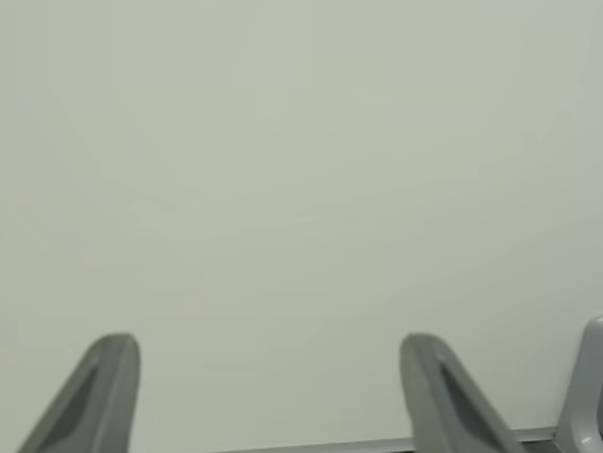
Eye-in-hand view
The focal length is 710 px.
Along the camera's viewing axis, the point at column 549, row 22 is 71.7 centimetres out.
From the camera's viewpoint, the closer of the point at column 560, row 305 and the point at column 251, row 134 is the point at column 251, row 134.
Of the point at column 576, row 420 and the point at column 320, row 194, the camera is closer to the point at column 320, row 194.
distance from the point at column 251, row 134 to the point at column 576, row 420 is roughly 57.0 centimetres
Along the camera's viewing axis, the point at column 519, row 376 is 86.7 centimetres out.
